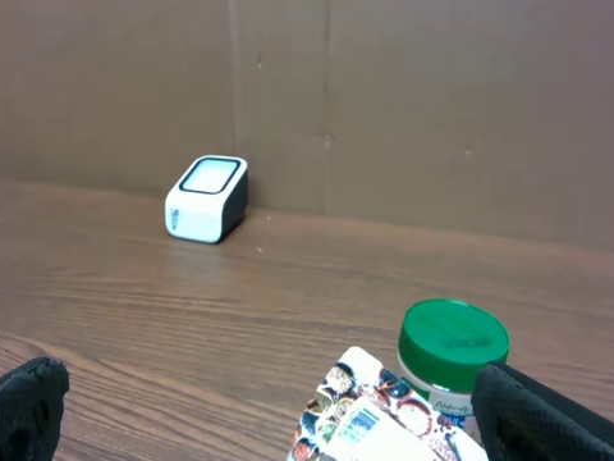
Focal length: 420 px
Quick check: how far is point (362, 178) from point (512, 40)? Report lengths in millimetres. about 250 millimetres
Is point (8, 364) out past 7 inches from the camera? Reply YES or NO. YES
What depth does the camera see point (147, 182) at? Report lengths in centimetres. about 74.4 centimetres
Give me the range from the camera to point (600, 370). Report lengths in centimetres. about 36.7 centimetres
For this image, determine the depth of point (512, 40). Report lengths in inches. about 19.9 inches
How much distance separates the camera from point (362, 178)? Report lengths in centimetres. about 62.5 centimetres
